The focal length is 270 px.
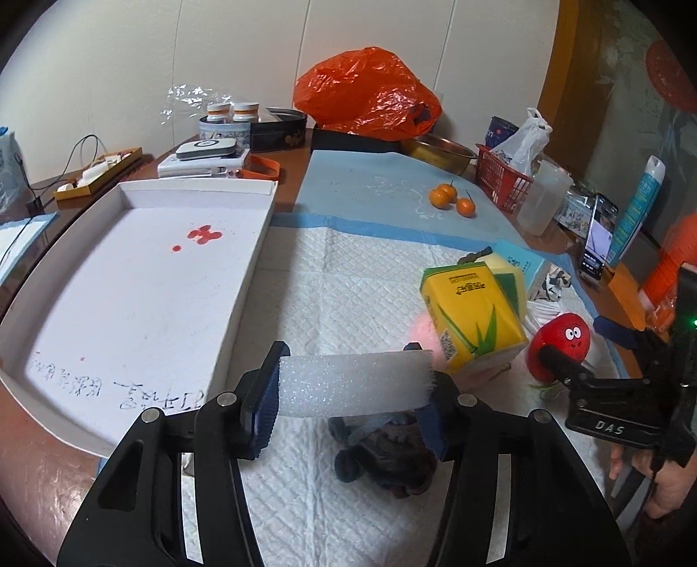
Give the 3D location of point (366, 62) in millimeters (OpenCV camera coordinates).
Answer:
(40, -434, 389)

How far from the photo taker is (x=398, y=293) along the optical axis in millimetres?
249

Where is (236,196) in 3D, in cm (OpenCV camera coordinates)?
(-13.5, -11.0, 30.0)

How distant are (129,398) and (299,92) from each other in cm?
60.6

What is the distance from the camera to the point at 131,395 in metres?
0.129

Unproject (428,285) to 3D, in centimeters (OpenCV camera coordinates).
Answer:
(5.5, 0.0, 17.3)

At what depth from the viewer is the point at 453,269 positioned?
6.89 inches

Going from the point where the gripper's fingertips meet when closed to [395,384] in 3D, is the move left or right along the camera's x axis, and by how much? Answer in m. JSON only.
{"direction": "right", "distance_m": 0.017}

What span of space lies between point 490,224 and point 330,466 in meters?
0.443

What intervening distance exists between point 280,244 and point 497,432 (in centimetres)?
25.5

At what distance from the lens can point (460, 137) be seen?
69.2cm

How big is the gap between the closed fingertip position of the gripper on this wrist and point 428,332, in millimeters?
75

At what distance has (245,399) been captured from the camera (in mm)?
75

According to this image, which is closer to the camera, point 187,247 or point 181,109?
point 187,247

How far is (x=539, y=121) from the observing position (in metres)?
0.404

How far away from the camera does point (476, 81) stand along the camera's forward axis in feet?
1.834

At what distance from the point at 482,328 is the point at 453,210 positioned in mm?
334

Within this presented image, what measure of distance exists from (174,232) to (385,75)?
1.564 feet

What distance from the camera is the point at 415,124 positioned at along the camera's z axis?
448 mm

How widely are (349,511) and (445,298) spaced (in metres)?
0.144

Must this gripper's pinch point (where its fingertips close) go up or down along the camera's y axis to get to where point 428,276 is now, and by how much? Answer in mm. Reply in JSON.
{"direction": "up", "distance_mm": 41}

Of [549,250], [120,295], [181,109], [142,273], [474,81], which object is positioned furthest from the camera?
[474,81]

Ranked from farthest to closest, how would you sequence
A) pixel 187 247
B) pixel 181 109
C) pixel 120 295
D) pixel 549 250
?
pixel 181 109 → pixel 549 250 → pixel 187 247 → pixel 120 295

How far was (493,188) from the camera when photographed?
50.0 centimetres

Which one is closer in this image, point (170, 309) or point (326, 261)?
point (170, 309)

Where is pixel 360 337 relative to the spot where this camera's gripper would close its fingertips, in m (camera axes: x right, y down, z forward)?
(0.012, 0.006, 0.075)

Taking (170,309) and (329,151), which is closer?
(170,309)
